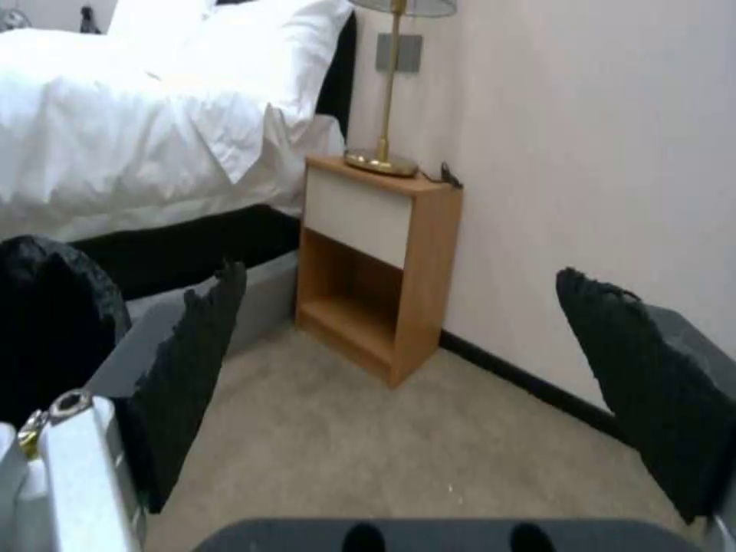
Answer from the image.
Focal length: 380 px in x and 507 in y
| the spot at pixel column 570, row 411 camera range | 1.105m. |
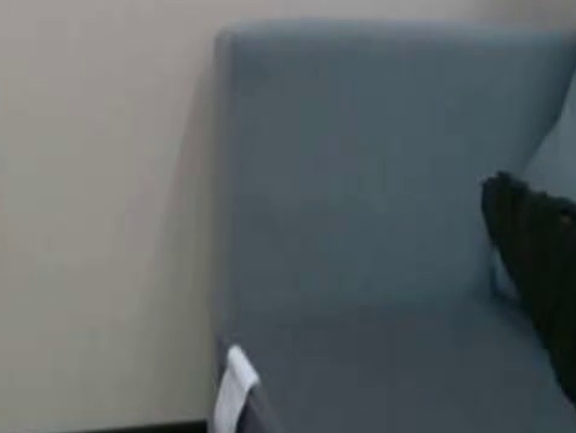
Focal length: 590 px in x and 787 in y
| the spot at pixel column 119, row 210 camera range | 0.932m. |
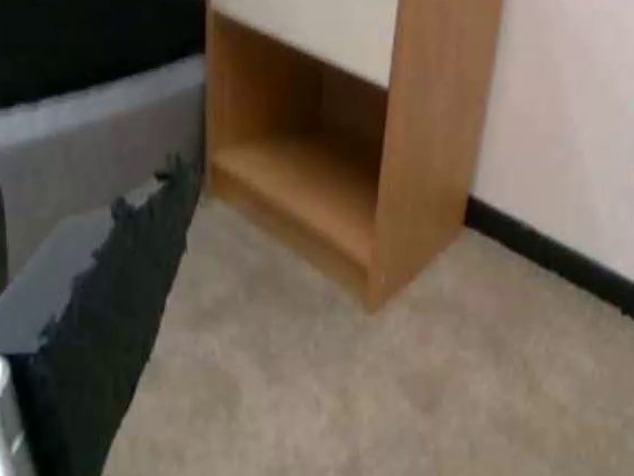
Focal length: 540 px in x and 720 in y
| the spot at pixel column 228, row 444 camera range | 0.668m. |
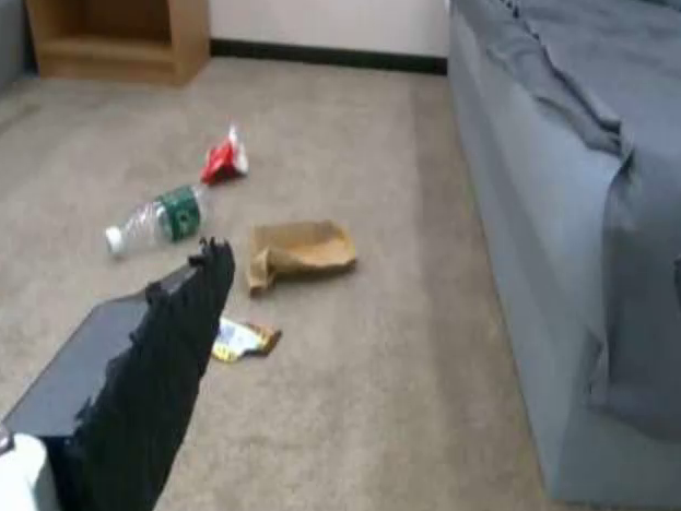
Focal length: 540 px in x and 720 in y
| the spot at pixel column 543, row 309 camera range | 0.586m. |
